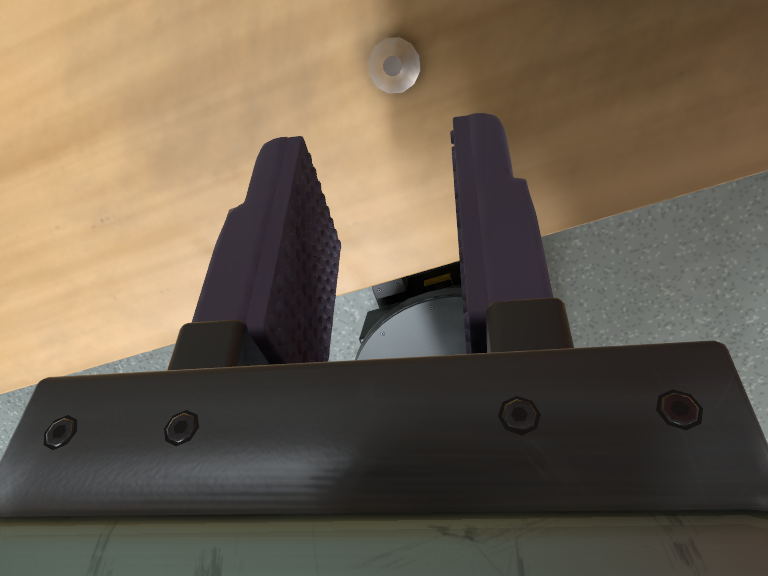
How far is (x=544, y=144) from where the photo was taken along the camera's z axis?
0.176m

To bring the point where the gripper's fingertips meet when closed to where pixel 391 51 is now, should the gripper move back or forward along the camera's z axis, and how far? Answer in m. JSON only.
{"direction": "forward", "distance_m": 0.034}

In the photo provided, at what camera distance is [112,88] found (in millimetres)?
184

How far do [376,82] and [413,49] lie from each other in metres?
0.015

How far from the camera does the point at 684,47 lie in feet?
0.527

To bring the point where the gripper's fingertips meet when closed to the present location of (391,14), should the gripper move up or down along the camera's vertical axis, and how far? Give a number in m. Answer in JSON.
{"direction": "up", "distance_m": 0.062}

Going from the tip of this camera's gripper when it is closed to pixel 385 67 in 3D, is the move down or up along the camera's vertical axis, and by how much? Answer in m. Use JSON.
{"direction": "up", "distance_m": 0.045}

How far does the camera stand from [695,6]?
15.6cm

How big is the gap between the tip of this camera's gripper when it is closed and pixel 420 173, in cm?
5.9

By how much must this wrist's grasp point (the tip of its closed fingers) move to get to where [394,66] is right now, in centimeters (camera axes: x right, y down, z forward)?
(0.2, -4.5, 3.4)

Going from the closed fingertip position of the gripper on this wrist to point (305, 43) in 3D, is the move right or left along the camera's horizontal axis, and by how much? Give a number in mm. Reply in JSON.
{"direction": "left", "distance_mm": 27}

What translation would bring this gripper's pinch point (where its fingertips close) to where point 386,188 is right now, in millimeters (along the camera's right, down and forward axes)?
(0, -11, 59)

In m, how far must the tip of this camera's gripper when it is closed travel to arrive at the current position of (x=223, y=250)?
0.048

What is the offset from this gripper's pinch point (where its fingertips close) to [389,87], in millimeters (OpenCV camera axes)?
(0, -41, 41)

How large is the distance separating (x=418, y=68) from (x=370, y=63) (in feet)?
0.051

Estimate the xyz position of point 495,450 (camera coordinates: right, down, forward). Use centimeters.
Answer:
(1.3, 1.9, 6.0)

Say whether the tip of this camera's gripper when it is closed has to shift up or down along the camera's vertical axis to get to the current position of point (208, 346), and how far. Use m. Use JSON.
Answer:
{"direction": "down", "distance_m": 0.034}

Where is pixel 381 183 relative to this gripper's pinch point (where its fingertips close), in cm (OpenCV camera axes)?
(-0.2, -1.3, 5.8)

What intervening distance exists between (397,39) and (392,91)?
0.015 metres

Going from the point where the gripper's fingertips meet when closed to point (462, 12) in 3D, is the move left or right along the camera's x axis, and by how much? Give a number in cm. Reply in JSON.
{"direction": "right", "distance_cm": 2.3}
